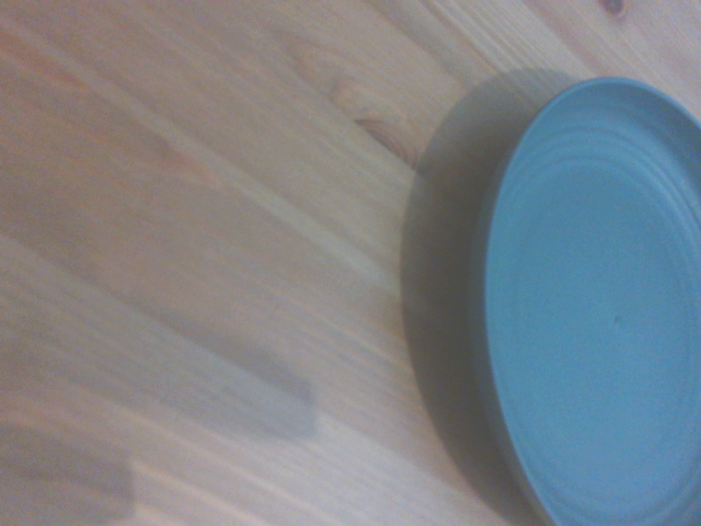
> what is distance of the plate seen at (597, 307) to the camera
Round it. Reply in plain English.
About 11 inches from the camera.
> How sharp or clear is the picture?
It is somewhat blurry and grainy, with soft shadows.
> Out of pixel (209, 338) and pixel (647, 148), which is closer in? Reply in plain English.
Pixel (209, 338) is nearer the lens.
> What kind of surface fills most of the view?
A light wooden surface
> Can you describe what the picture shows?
A round blue plate or shallow dish, partly cut off at the right, rests on a pale wooden surface with shadows across it.
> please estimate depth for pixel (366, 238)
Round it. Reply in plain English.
Roughly 9 inches.
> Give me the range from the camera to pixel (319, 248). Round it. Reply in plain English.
Roughly 9 inches from the viewpoint.
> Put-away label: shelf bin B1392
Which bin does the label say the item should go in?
The label says it should go in bin B1392.
